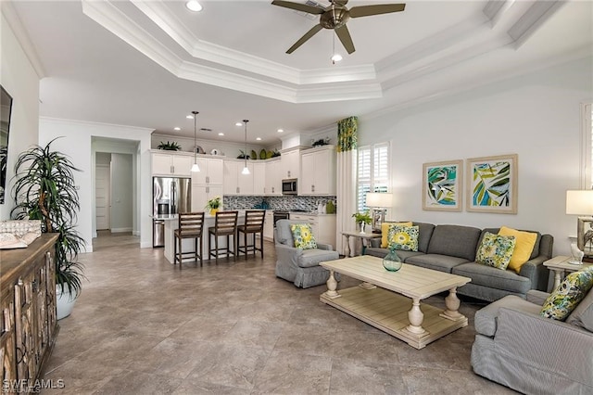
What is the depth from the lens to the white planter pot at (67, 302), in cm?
312.7
